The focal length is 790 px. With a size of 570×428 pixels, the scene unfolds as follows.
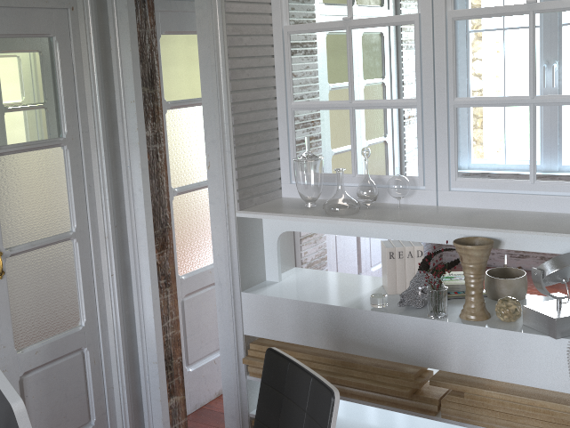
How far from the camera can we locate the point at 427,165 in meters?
3.12

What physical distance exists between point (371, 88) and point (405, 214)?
1.85 ft

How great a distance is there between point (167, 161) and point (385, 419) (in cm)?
161

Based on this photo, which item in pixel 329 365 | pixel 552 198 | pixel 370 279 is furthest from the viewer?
pixel 370 279

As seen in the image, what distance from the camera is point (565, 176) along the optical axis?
113 inches

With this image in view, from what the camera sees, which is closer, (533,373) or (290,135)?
(533,373)

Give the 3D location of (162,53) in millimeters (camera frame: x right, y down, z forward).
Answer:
(-606, -790, 3846)

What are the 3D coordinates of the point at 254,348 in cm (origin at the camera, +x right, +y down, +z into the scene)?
(-13, 57, 338)

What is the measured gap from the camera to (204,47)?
10.5 feet

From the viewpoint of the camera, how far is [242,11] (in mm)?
3196

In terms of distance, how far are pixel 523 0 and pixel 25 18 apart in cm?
193

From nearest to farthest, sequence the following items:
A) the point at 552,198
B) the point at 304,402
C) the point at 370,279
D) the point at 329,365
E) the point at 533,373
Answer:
the point at 304,402 → the point at 533,373 → the point at 552,198 → the point at 329,365 → the point at 370,279

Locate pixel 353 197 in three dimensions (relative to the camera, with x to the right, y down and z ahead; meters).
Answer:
(0.29, -0.07, 3.33)

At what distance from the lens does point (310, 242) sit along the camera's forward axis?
16.5 feet

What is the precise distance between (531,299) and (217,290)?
4.20ft

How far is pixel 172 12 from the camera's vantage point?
3.86m

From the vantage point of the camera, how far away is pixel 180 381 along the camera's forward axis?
392 centimetres

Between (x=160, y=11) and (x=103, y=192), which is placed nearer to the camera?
(x=103, y=192)

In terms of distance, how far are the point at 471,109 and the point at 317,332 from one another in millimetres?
1059

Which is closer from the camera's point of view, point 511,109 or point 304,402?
point 304,402

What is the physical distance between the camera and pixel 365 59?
321 cm

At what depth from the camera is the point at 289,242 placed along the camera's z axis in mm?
3635

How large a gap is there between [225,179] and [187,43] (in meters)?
1.08
